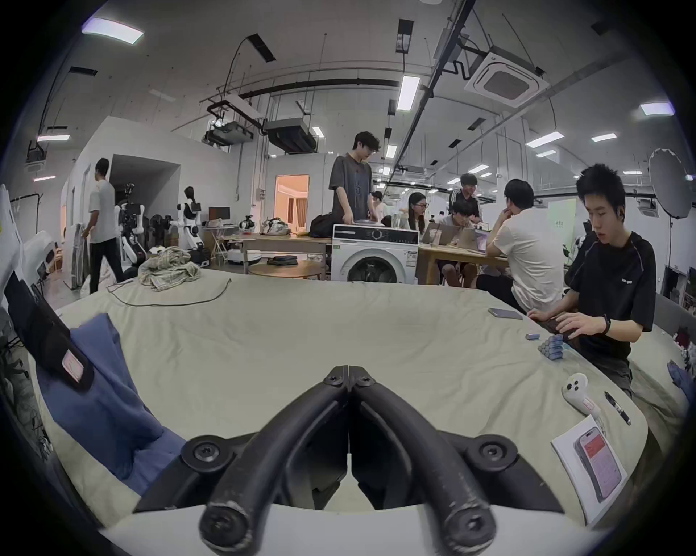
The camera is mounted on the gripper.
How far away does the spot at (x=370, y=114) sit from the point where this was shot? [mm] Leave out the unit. 5757
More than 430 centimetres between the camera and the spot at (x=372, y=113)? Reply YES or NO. YES
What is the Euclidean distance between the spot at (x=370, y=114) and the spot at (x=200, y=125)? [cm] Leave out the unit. 556.1
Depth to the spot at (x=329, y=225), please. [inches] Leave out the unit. 62.0
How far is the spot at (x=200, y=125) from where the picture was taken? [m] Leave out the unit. 3.773
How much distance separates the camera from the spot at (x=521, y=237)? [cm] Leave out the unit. 90.8
